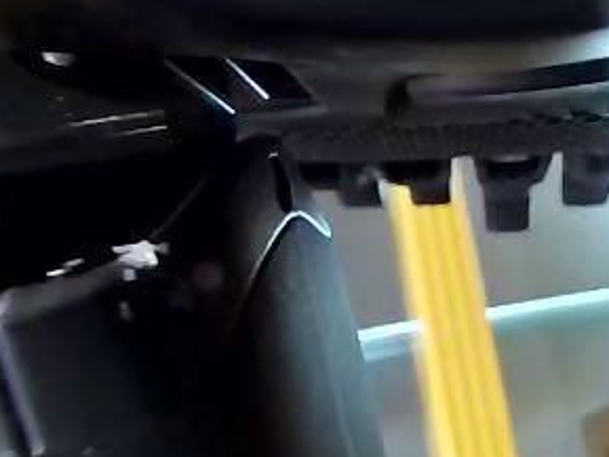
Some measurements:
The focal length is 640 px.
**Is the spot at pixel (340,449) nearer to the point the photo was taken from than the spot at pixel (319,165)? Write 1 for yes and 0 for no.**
1

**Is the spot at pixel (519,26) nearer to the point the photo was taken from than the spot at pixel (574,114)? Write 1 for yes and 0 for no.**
1

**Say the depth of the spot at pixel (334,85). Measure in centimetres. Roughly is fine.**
7 centimeters

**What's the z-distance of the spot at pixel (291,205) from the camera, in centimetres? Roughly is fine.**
7 centimeters

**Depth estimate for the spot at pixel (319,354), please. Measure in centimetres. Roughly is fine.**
7 centimeters

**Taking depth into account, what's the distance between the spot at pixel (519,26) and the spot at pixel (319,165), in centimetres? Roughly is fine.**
5 centimeters

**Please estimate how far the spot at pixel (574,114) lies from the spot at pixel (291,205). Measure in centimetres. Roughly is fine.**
4 centimeters

